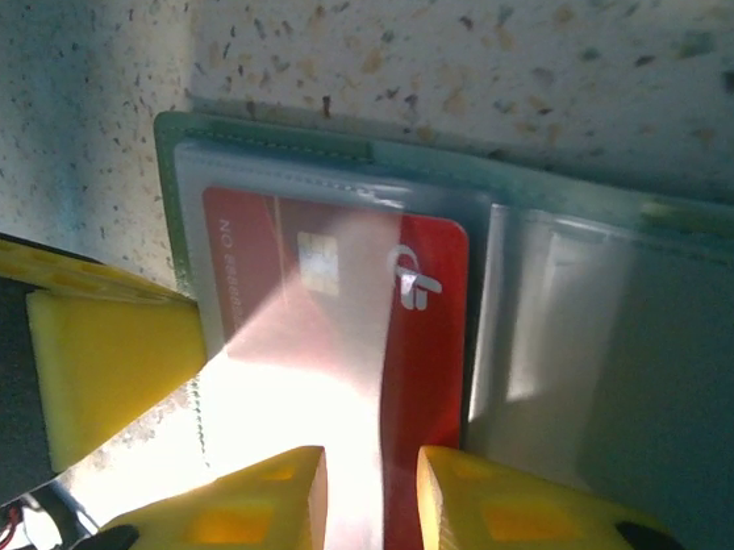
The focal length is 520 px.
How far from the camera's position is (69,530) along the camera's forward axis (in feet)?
1.018

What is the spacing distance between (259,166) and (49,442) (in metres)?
0.064

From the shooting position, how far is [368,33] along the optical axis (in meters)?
0.082

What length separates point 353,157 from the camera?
91 millimetres

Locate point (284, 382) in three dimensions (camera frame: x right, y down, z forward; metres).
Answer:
(-0.018, 0.023, 0.111)

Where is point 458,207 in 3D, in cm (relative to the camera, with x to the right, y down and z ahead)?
(1.4, -1.0, 7.7)

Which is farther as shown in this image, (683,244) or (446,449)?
(446,449)

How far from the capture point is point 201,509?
69 mm

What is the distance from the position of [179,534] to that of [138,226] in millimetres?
104

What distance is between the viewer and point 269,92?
0.099 metres

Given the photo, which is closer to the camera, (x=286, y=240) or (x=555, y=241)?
(x=555, y=241)

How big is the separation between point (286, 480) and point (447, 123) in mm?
59

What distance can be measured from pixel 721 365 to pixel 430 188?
0.147 feet

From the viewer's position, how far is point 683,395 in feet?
0.222

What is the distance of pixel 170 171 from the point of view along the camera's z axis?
12.6cm

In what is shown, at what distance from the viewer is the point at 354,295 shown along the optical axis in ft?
0.296

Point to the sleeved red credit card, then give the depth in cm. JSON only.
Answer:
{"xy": [338, 301], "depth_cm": 9.3}

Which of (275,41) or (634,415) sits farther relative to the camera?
(275,41)
